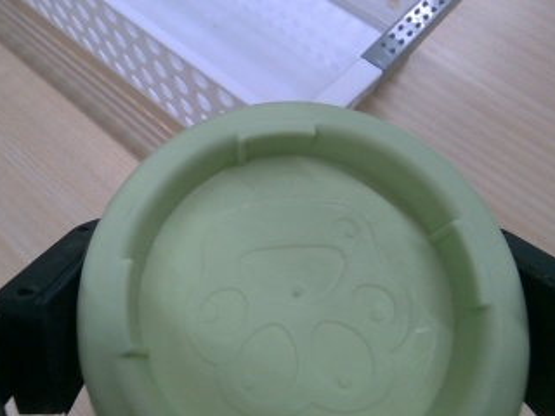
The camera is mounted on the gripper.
distance camera to the pale green round lid at (306, 278): 0.07 metres
the point at (28, 212) or the point at (200, 21) nearer camera: the point at (28, 212)
the point at (44, 181) or the point at (285, 136) in front: the point at (285, 136)
range to the point at (245, 120): 0.08 metres
the point at (215, 129) depth (from camera): 0.08 metres
